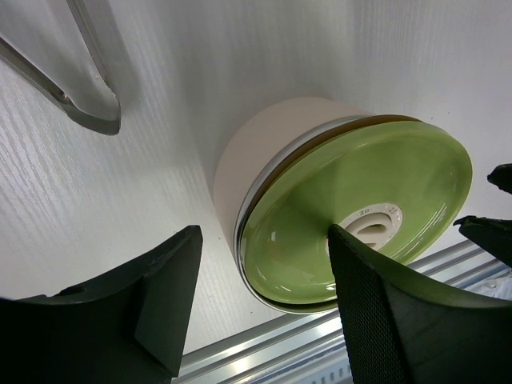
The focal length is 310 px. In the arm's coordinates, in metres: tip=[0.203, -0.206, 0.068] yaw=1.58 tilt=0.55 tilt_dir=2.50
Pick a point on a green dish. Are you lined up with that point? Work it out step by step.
Green dish: at (408, 164)
Going straight down, the gripper lands at: (262, 232)
Gap right in the image: about 0.058 m
Gap up in the image: about 0.034 m
Image right, in the arm's axes = (cos(yaw), sin(yaw)) = (cos(1.58), sin(1.58)) = (-0.009, 1.000)
Image up, in the arm's axes = (-sin(yaw), cos(yaw)) = (-1.000, -0.009)
Move = gap right * image right + gap up * image up = 0.058 * (-0.009, 1.000) + 0.034 * (-1.000, -0.009) = (-0.035, 0.058) m
Target = tip + move = (0.203, -0.206) + (-0.035, 0.058) = (0.168, -0.148) m
Distance to move = sqrt((-0.035)^2 + 0.058^2) = 0.068 m
Lined up (within 0.02 m)? 0.068 >= 0.02, so no
